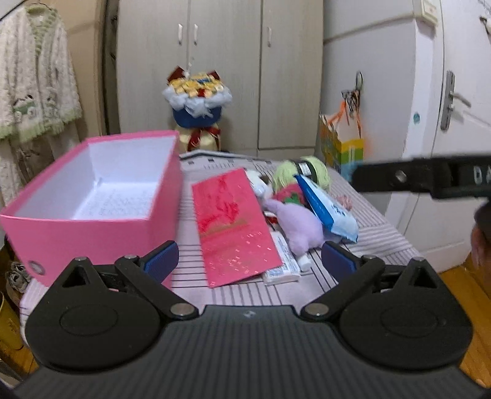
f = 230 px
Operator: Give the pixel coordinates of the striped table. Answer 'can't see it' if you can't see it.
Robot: (x=377, y=236)
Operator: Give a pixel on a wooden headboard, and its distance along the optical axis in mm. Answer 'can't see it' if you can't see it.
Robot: can't see it
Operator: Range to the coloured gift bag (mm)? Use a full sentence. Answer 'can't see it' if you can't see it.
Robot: The coloured gift bag has a depth from the camera of 787 millimeters.
